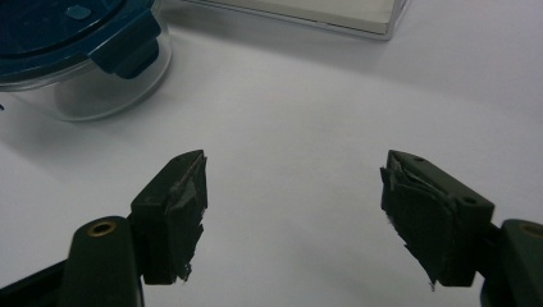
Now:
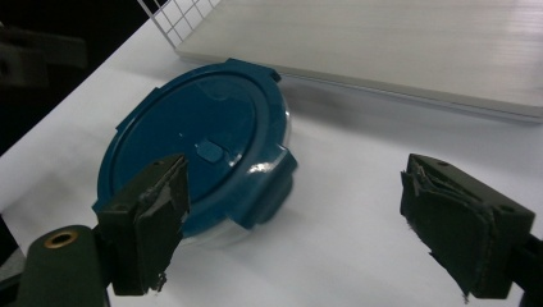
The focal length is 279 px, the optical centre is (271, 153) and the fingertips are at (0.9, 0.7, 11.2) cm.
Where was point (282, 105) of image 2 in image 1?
out of view
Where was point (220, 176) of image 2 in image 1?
[83, 28]
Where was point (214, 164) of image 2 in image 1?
[81, 21]
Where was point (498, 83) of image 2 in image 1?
[359, 7]
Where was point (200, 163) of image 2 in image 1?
[68, 20]
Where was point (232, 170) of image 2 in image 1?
[97, 25]
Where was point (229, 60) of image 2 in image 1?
out of view
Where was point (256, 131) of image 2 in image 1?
[124, 3]
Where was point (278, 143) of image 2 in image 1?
[143, 5]
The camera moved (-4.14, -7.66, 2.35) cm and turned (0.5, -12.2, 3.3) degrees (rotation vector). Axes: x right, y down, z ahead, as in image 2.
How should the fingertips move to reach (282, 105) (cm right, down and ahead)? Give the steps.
Match in image 1: out of view, so can't triangulate
Depth by eye: about 17.7 cm
Right of the camera = (x - centre x) * depth / focal length = (282 - 271) * 17.7 / 279 = 0.7 cm
Down from the camera = (y - centre y) * depth / focal length = (105 - 153) * 17.7 / 279 = -3.0 cm
From the fingertips = (right, down, depth) - fingertips = (0.7, -3.0, 17.7) - (0.9, 0.7, 11.2) = (-0.2, -3.7, 6.5) cm
Would the fingertips close on that exact spot? no
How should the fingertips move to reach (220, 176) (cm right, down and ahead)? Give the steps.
Match in image 1: (83, 28)
Lens distortion: small
Corrected for the turn = (83, 28) rotated by (-0.5, 12.2, -3.3) degrees = (154, 53)
Disparity in y = 53 - 176 = -123 px
Pixels from centre = 53 - 153 = -100 px
Depth = (focal length * move down - pixels from centre * move ahead) / disparity = (279 * (-7.66) - (-100) * 2.35) / (-123) = (-2137.14 - (-235)) / (-123) = -1902.14 / (-123) = 15.5 cm
Right of the camera = (x - centre x) * depth / focal length = (220 - 271) * 15.5 / 279 = -2.8 cm
Down from the camera = (y - centre y) * depth / focal length = (176 - 153) * 15.5 / 279 = 1.3 cm
From the fingertips = (right, down, depth) - fingertips = (-2.8, 1.3, 15.5) - (0.9, 0.7, 11.2) = (-3.7, 0.6, 4.3) cm
Would the fingertips close on that exact spot? no
